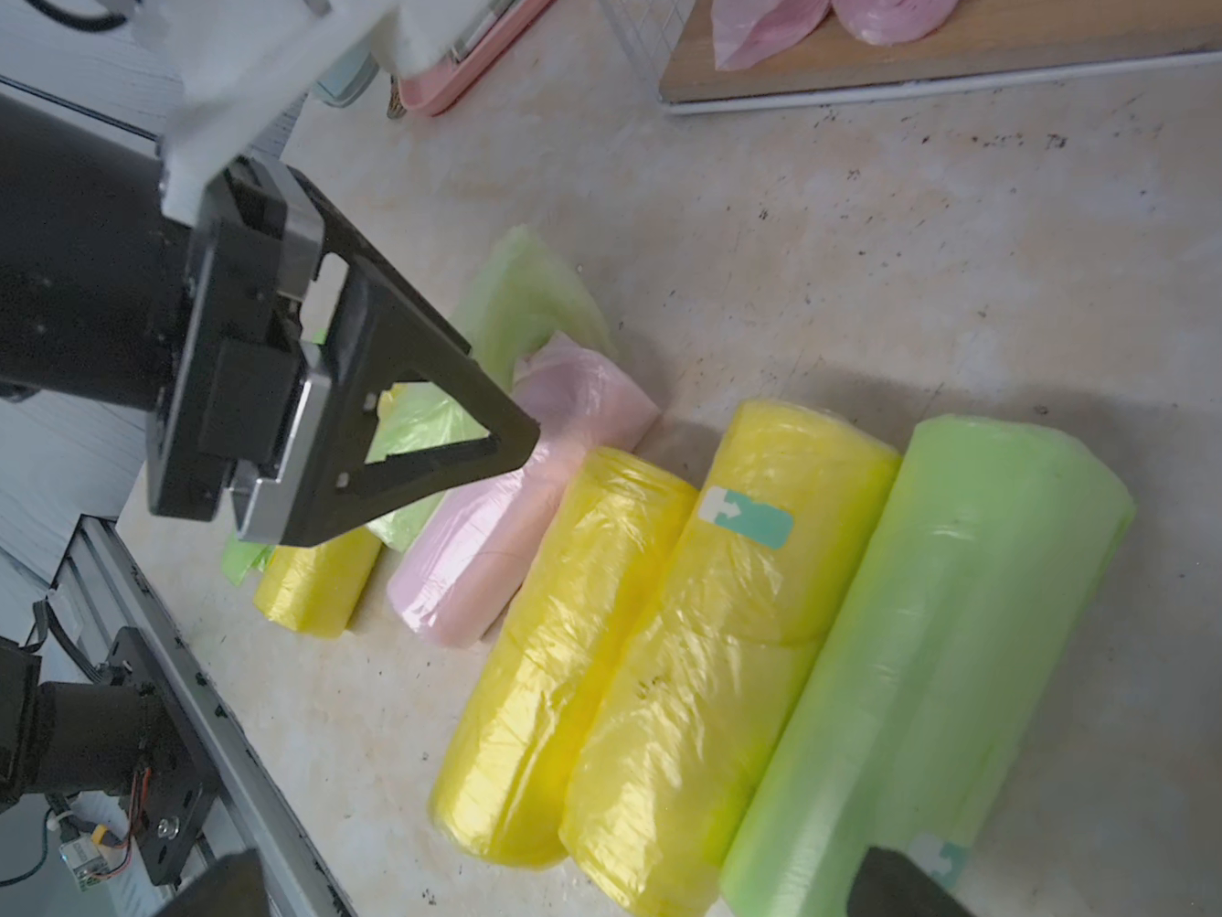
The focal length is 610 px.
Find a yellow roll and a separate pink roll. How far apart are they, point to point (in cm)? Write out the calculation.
Yellow roll: at (768, 552), depth ≈ 16.2 cm
Separate pink roll: at (462, 570), depth ≈ 23.9 cm
Difference in the image plane ≈ 9.4 cm
Depth difference = 23.9 - 16.2 = 7.7 cm
Straight-line distance = √(difference in the image plane² + depth difference²) = √(9.4² + 7.7²) = 12.2 cm
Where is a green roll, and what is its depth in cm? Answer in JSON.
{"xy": [1005, 517], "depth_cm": 13.4}
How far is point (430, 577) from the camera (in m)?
0.243
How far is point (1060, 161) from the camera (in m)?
0.187
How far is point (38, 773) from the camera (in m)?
0.347
